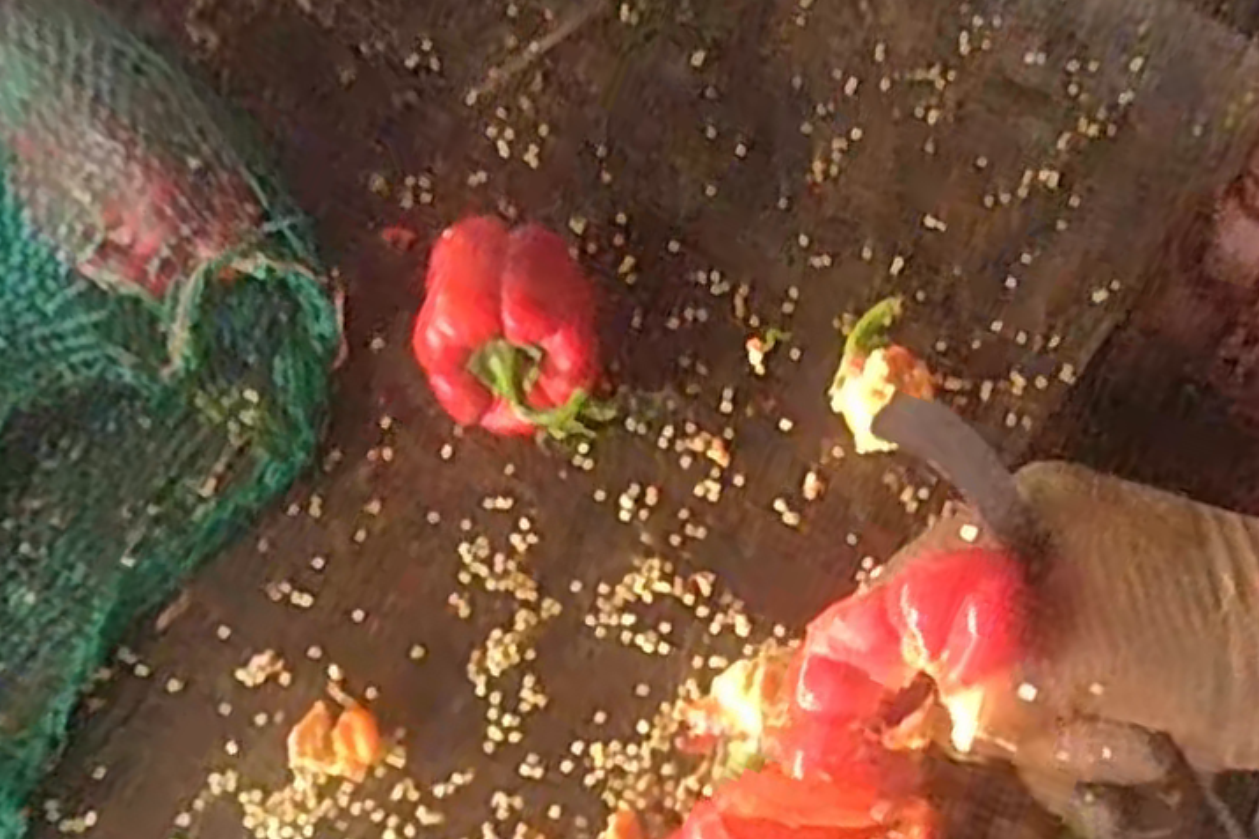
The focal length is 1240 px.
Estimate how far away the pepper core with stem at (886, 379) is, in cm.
52.2
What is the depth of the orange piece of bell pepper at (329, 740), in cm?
46.0
